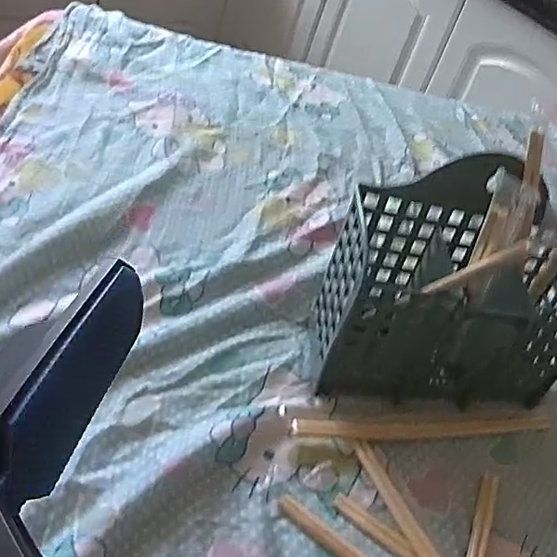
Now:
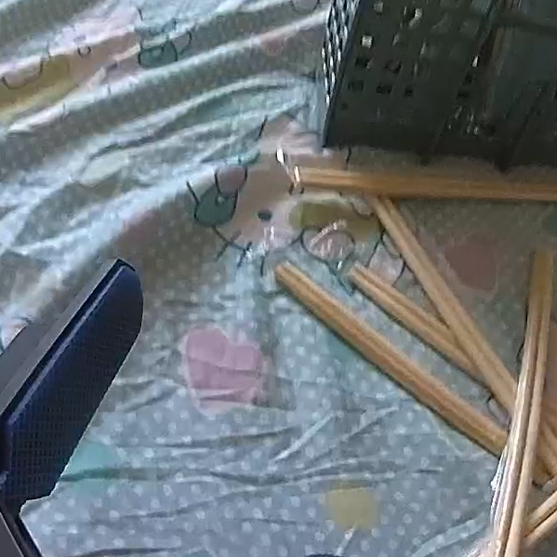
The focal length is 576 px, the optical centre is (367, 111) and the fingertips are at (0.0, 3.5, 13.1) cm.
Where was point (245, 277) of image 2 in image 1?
[255, 505]
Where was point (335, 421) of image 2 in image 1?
out of view
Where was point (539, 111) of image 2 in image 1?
[495, 363]
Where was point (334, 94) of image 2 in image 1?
[327, 358]
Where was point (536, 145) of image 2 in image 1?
[491, 387]
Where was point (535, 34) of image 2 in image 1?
[492, 320]
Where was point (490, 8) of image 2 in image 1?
[456, 308]
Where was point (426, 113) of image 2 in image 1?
[400, 371]
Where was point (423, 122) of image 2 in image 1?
[397, 376]
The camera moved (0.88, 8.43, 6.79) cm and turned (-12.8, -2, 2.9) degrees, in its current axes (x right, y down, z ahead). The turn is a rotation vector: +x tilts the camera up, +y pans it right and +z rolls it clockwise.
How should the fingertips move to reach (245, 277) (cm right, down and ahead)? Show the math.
In image 1: (255, 505)
Lens distortion: too large to triangulate
Depth: about 22.6 cm
Right of the camera: about -5.0 cm
Down from the camera: about 6.8 cm
Offset = (right, down, depth) - fingertips = (-5.0, 6.8, 22.6) - (0.0, 3.5, 13.1) = (-5.0, 3.3, 9.5) cm
Would the fingertips close on that exact spot? no
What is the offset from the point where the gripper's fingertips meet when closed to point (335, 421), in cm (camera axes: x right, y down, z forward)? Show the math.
In image 1: out of view, so can't triangulate
Depth: about 18.9 cm
Right of the camera: about -1.2 cm
Down from the camera: about 11.4 cm
Offset = (right, down, depth) - fingertips = (-1.2, 11.4, 18.9) - (0.0, 3.5, 13.1) = (-1.2, 7.9, 5.8) cm
Would the fingertips close on that exact spot? no
